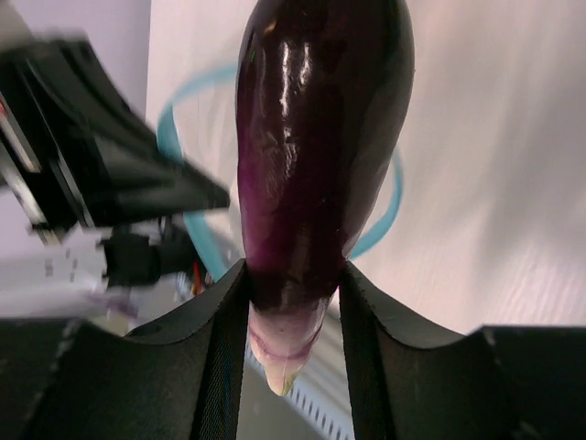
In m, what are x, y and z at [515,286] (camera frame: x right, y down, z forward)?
(0.156, 0.046, 0.254)

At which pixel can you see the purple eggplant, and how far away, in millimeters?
(311, 156), 95 millimeters

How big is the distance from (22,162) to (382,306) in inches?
8.11

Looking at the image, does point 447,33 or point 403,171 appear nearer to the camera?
point 447,33

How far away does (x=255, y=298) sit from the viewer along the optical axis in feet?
0.321

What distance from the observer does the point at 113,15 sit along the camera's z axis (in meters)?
0.695

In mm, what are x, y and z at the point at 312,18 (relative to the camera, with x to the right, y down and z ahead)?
(3, -45, 79)

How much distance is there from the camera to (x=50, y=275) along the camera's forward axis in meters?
0.479

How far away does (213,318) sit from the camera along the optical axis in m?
0.077

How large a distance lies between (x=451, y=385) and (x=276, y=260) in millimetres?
87

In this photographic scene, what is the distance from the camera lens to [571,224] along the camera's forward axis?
0.225m

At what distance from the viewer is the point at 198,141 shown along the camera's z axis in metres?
0.575

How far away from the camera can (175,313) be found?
0.078 m

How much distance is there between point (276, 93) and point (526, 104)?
0.220 m

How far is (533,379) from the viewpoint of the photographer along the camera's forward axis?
1.21 inches

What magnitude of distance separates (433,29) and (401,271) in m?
0.200

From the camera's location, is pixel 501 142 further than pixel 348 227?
Yes

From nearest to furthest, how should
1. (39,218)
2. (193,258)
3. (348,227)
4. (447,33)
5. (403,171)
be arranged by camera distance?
(348,227)
(39,218)
(447,33)
(403,171)
(193,258)
